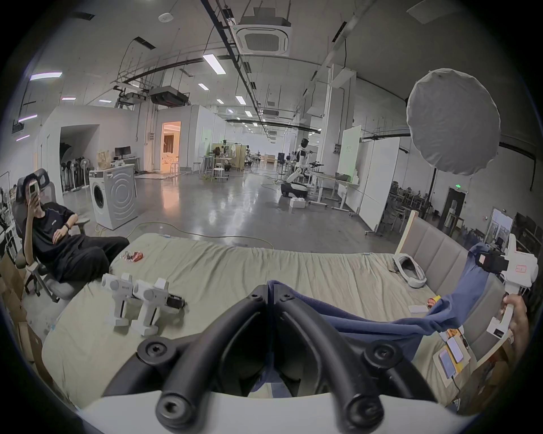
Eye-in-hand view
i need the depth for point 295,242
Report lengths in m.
It's roughly 2.142 meters from the lens.

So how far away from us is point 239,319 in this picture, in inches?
Depth: 2.7 inches.

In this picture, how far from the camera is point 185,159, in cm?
Approximately 577.8 centimeters.

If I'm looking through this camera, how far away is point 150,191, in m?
That's 3.459 meters.

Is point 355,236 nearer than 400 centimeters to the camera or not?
yes

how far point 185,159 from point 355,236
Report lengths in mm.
Approximately 6584 millimeters.

